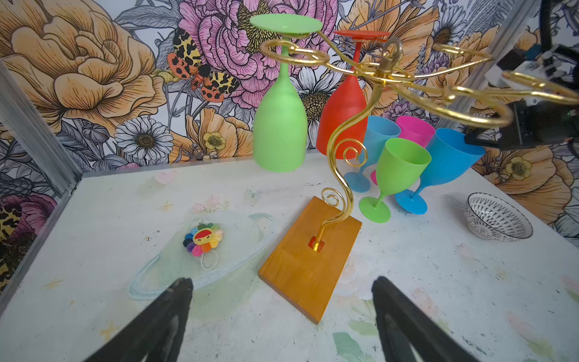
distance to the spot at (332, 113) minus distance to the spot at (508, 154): -31 centimeters
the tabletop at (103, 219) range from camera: 42 centimeters
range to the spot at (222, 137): 58 centimeters
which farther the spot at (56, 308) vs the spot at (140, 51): The spot at (140, 51)
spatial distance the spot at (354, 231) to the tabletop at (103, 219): 52 centimeters
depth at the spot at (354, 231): 43 centimeters
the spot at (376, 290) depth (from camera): 10 centimeters
